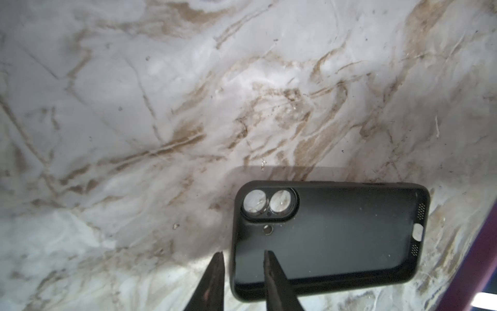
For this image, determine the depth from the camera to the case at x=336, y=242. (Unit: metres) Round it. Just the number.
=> 0.13
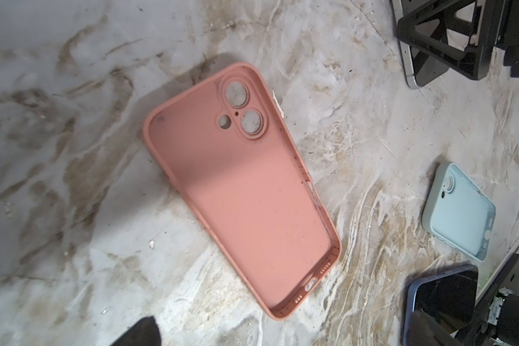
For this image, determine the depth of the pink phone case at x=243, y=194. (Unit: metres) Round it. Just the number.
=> 0.17
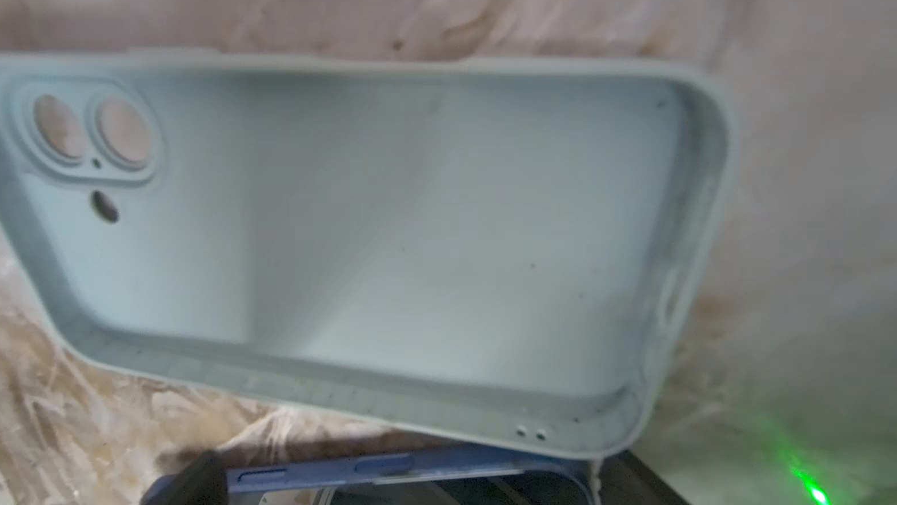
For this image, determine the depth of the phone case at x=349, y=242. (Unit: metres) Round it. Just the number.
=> 0.09
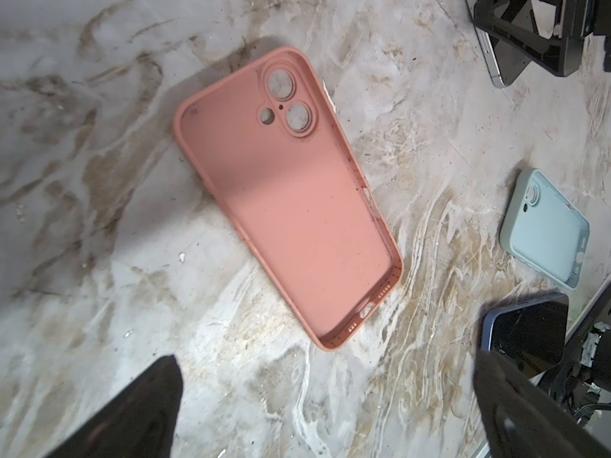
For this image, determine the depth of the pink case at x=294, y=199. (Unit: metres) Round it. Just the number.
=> 0.18
